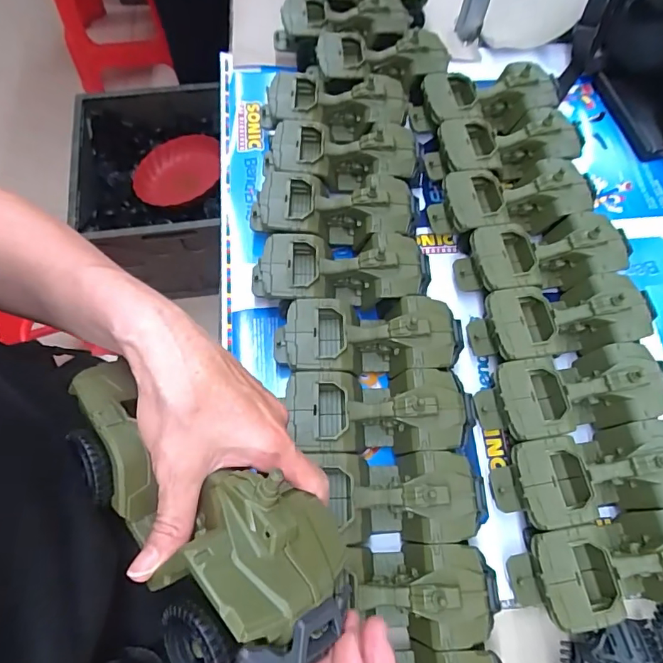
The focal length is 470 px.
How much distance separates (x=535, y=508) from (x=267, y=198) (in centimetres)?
41.6

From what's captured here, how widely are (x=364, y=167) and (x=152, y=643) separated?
509 mm

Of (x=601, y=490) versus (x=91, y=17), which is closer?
(x=601, y=490)

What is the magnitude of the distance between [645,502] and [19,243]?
0.546m

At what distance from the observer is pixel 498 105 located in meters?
0.615

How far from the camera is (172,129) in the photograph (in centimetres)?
120.4

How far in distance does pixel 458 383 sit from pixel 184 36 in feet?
4.529

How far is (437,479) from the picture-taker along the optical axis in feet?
1.380

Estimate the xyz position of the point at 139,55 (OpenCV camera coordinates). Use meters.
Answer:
(-0.598, -0.858, 1.457)

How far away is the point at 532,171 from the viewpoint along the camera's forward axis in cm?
57.2

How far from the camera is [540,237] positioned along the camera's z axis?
57.1 cm

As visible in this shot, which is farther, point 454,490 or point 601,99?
point 601,99

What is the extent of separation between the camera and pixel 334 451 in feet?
1.436

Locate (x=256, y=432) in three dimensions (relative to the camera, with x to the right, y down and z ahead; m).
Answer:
(-0.039, 0.052, 0.241)

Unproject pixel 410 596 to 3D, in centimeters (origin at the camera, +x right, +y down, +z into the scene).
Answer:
(6.6, 21.8, 38.7)

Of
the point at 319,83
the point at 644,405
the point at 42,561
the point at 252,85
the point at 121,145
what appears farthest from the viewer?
the point at 121,145

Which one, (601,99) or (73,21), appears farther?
(73,21)

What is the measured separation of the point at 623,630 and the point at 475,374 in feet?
0.871

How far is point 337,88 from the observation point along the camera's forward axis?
61.5 centimetres

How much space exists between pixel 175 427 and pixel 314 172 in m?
0.408

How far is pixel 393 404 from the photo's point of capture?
1.473 ft

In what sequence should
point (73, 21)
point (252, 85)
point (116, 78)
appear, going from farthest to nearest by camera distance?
point (116, 78) → point (73, 21) → point (252, 85)

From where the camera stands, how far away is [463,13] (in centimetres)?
72.3
